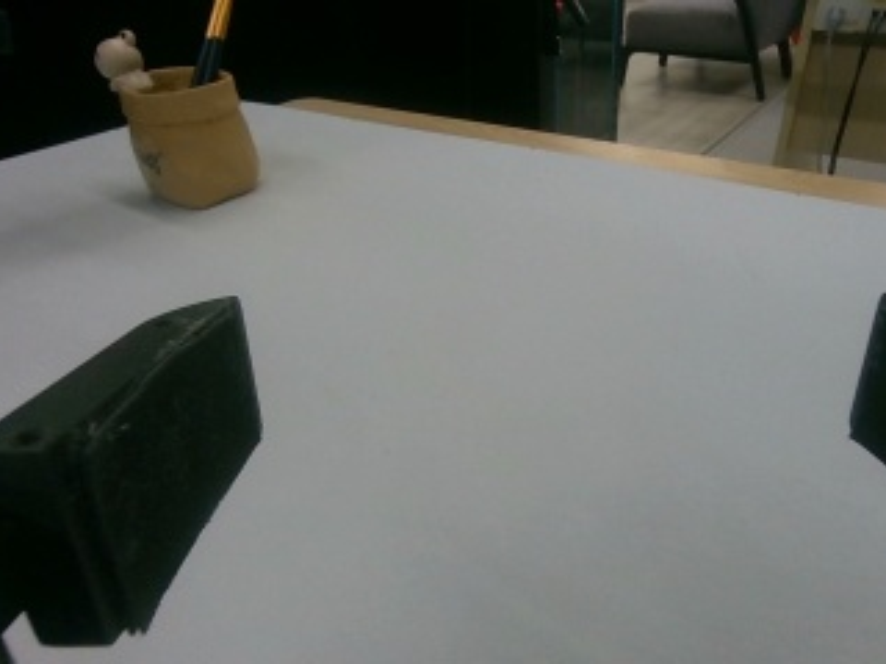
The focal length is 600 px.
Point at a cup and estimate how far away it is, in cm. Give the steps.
Position in the image: (195, 156)
Endpoints: (134, 153), (242, 119)
Size in pixels = √((242 - 134)² + (153 - 119)²) = 113 px
True size ≈ 7.4 cm
Distance from the camera = focal length · true size / size in pixels = 600 · 7.4 / 113 = 39.3 cm
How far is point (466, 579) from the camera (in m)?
0.175
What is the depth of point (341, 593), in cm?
17.4
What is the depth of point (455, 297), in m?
0.305
